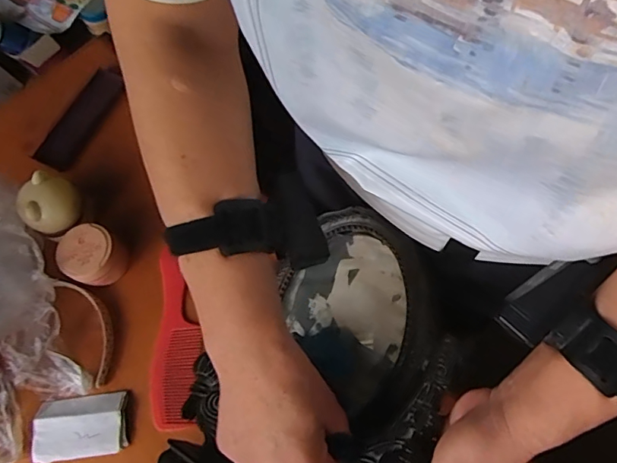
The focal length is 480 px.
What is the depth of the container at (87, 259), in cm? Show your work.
Opposite edges: (55, 255), (127, 255)
Physical size ≈ 8.4 cm
Apparent size = 127 - 55 = 72 px
Distance = focal length × physical size / apparent size = 480 × 8.4 / 72 = 56.0 cm
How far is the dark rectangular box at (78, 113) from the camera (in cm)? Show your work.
Opposite edges: (118, 71), (48, 166)
Physical size ≈ 15.7 cm
Apparent size = √((118 - 48)² + (166 - 71)²) = 118 px
Distance = focal length × physical size / apparent size = 480 × 15.7 / 118 = 63.9 cm
